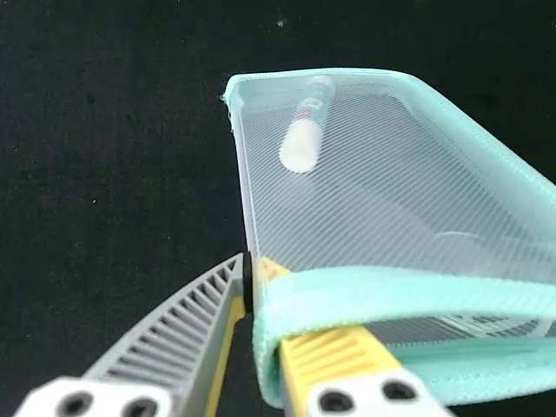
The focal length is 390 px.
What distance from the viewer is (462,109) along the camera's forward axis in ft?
0.942

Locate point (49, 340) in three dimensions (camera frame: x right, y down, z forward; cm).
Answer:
(-14.3, 8.3, 24.6)

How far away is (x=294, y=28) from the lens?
0.992 ft

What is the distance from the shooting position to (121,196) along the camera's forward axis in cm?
26.9

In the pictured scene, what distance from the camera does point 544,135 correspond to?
0.927ft

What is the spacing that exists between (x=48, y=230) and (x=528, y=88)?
356 millimetres

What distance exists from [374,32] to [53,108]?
0.803 feet

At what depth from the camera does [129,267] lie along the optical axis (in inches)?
10.13

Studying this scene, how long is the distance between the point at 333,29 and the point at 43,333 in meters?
0.292

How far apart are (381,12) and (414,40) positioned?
0.112ft

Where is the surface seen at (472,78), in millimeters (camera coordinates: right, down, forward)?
(144, -96, 293)

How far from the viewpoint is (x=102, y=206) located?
0.876ft

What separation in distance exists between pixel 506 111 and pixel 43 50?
1.134 ft

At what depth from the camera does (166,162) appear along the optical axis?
275mm

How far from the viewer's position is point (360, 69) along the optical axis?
0.950ft

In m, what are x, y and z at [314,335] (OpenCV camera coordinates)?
(0.008, 0.028, 0.087)

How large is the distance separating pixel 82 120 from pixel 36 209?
0.070 m

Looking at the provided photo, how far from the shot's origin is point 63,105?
0.285 m
